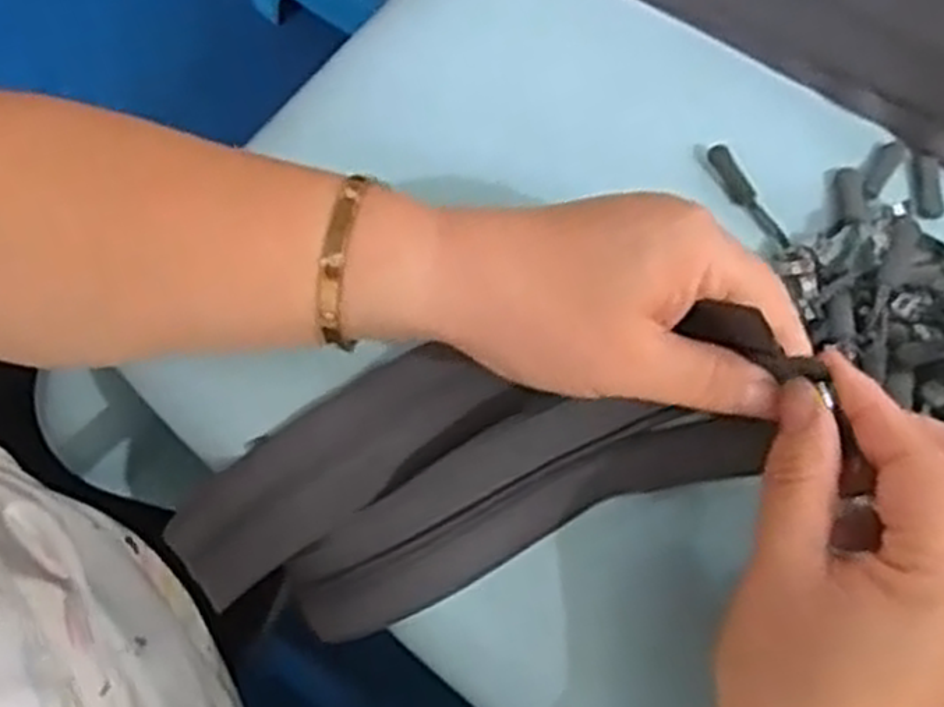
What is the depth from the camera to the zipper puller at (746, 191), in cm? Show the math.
Edge pixels: (712, 144), (782, 249)
Actual size across the view ≈ 4.8 cm
Apparent size = √((782 − 712)² + (249 − 144)²) = 126 px
Focal length ≈ 1040 px
Distance = focal length × actual size / apparent size = 1040 × 4.8 / 126 = 39.6 cm
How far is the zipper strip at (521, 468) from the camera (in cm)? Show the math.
Edge pixels: (193, 573), (771, 332)
Actual size across the view ≈ 21.4 cm
Apparent size = √((771 − 193)² + (573 − 332)²) = 626 px
Distance = focal length × actual size / apparent size = 1040 × 21.4 / 626 = 35.6 cm
